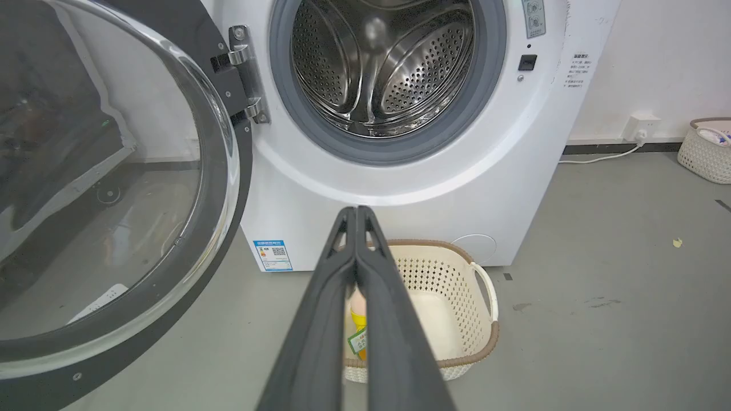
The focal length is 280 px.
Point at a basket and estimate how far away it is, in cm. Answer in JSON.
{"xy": [437, 269], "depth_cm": 59.7}
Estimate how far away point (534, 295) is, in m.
0.629
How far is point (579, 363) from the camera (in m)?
0.510
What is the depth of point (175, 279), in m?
0.292
